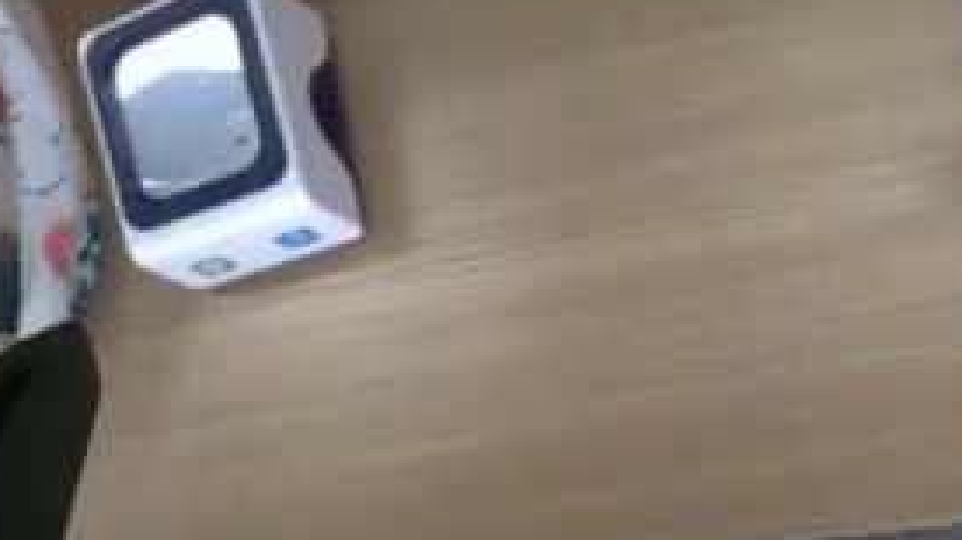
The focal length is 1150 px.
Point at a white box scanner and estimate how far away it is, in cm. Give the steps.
Location: (214, 88)
Edges: (105, 156), (339, 98)
Apparent size = √((339 − 105)² + (156 − 98)²) = 241 px
True size ≈ 10.6 cm
Distance = focal length × true size / apparent size = 1150 × 10.6 / 241 = 50.6 cm
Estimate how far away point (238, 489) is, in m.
0.527
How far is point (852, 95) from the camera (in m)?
0.439
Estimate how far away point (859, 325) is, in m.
0.435
